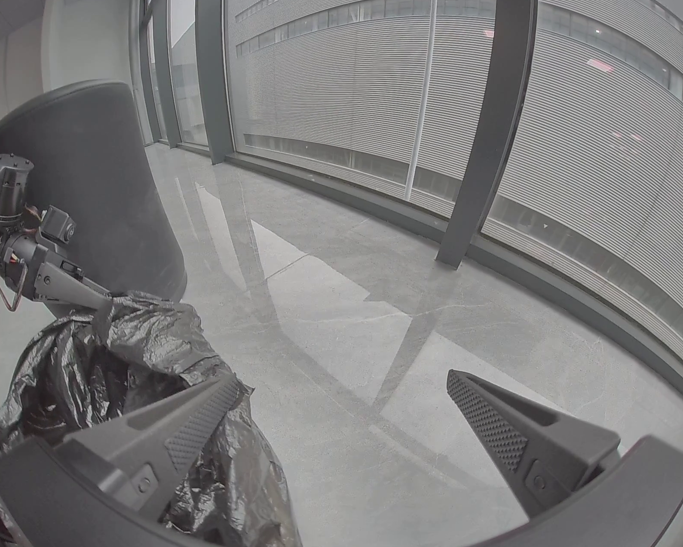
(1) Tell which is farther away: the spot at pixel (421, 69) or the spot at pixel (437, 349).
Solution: the spot at pixel (421, 69)
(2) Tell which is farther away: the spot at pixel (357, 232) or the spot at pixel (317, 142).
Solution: the spot at pixel (317, 142)
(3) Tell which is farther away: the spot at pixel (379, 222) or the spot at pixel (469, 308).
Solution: the spot at pixel (379, 222)
